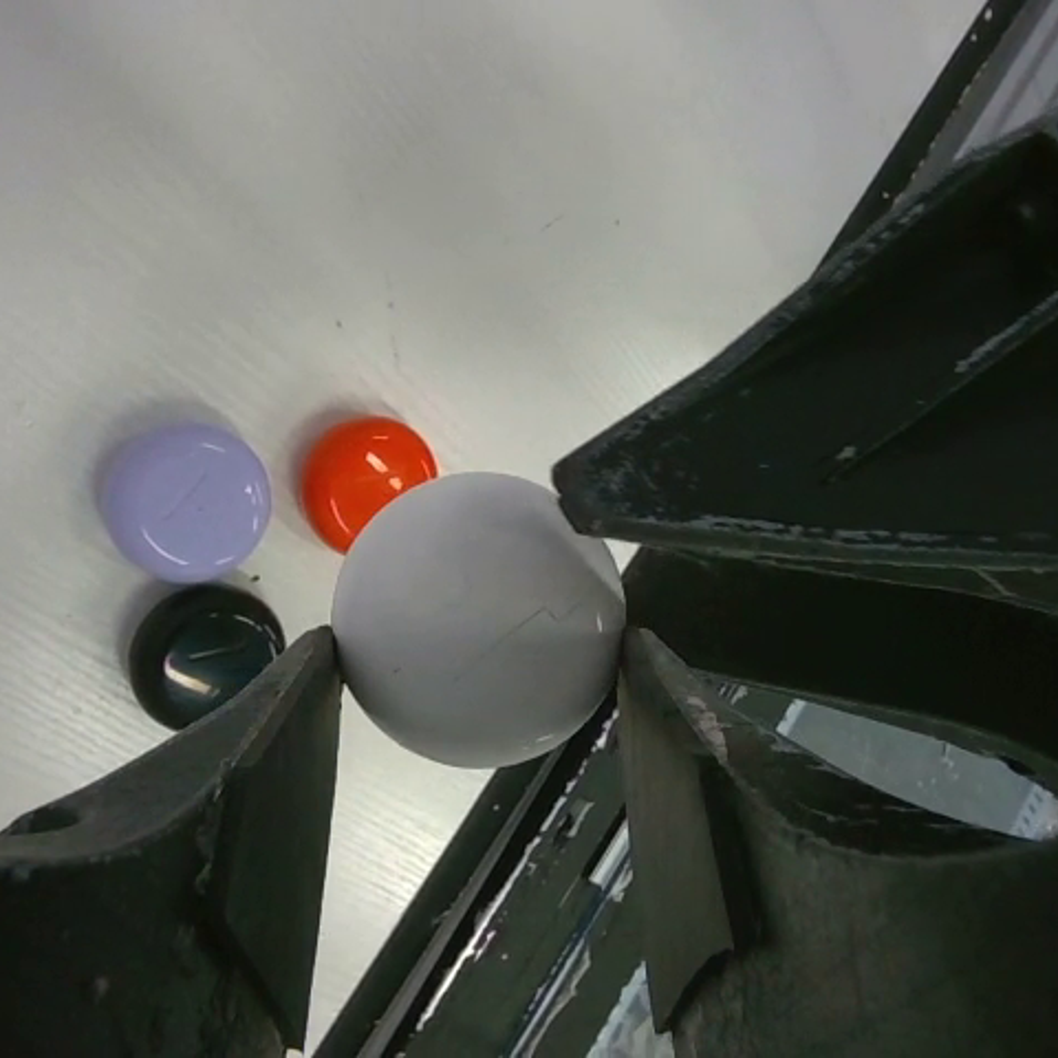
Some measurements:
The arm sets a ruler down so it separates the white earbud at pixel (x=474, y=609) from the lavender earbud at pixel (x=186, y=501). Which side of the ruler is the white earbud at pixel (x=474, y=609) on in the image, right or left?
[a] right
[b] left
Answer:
[a]
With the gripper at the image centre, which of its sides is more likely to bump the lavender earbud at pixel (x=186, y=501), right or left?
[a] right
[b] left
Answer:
[b]
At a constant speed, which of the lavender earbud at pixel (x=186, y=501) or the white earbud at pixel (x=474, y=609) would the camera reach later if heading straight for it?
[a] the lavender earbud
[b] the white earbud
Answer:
[a]
